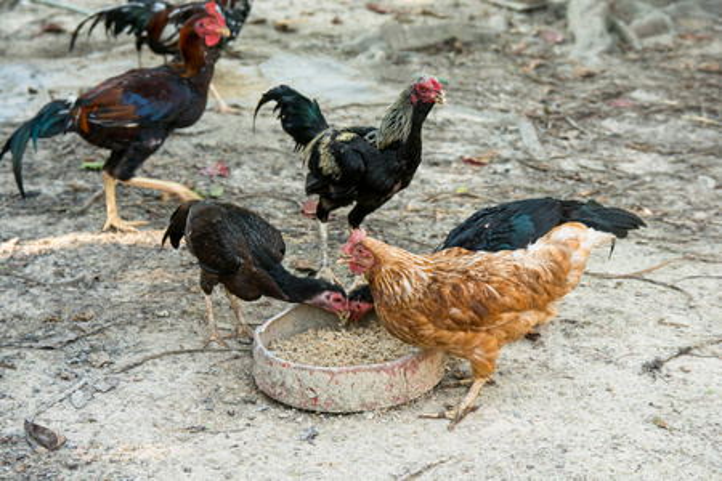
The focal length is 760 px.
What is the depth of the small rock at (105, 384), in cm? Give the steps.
Edge pixels: (93, 389), (119, 378)
Actual span ≈ 15.8 cm
Span in the image = √((119 − 93)² + (389 − 378)²) = 28 px
Distance from the camera = focal length × actual span ÷ span in the image = 760 × 15.8 ÷ 28 = 428.9 cm
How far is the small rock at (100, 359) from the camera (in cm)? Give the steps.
Edge pixels: (90, 363), (110, 356)
Actual span ≈ 12.5 cm
Span in the image = √((110 − 90)² + (363 − 356)²) = 21 px
Distance from the camera = focal length × actual span ÷ span in the image = 760 × 12.5 ÷ 21 = 452.4 cm
